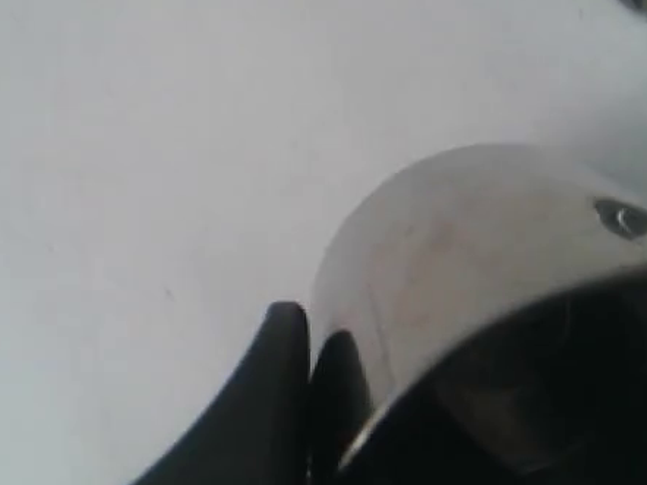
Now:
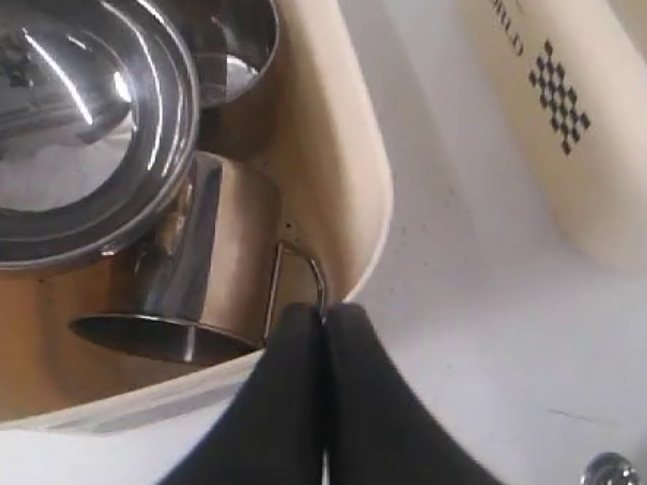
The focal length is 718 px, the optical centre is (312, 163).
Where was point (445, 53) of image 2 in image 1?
out of view
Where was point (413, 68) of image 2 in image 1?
out of view
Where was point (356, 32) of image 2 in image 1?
out of view
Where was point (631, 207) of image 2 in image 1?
out of view
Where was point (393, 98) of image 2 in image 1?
out of view
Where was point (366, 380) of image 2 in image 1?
on the gripper
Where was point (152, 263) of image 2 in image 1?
out of view
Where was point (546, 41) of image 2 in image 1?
out of view
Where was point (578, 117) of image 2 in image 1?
out of view
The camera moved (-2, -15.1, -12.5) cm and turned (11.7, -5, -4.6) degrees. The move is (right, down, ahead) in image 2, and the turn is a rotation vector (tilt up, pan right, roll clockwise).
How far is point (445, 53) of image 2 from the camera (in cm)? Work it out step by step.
Match in image 1: out of view, so can't triangulate
Estimated depth ≈ 43.9 cm
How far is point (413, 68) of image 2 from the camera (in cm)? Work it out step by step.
Match in image 1: out of view, so can't triangulate
Estimated depth ≈ 43.4 cm
